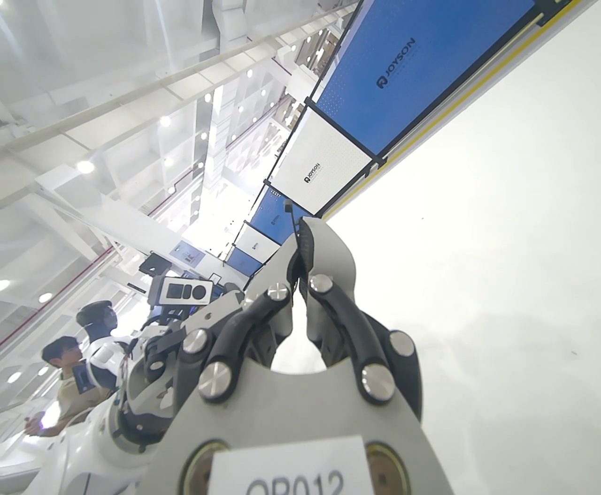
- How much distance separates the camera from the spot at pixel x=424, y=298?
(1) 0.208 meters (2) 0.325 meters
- (1) 0.208 meters
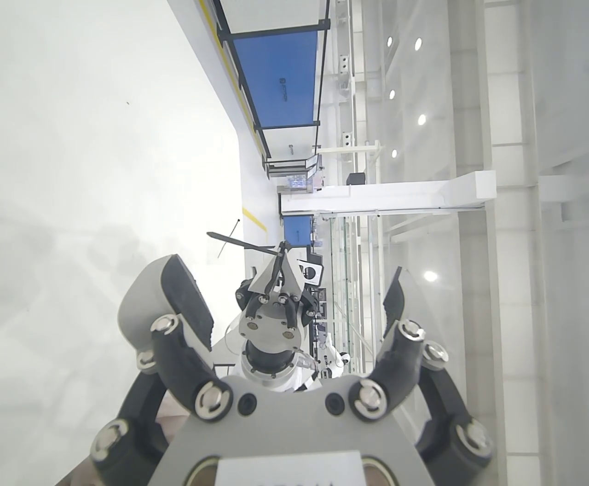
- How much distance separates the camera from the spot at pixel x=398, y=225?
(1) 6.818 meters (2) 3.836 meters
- (2) 3.836 meters
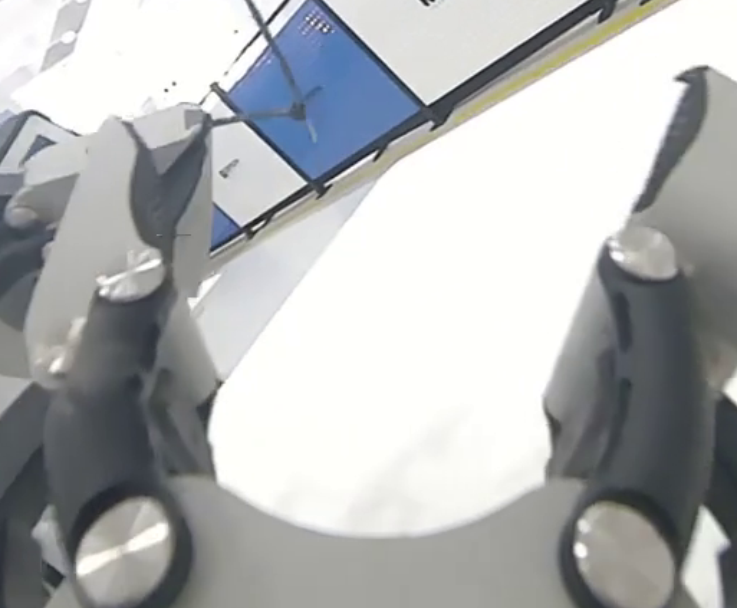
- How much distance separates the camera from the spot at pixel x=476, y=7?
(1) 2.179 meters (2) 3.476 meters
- (1) 2.179 meters
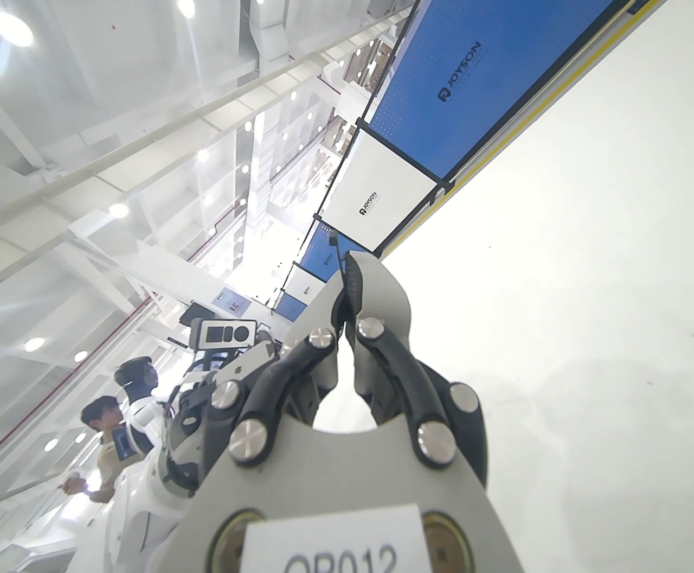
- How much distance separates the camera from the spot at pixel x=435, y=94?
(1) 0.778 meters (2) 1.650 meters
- (2) 1.650 meters
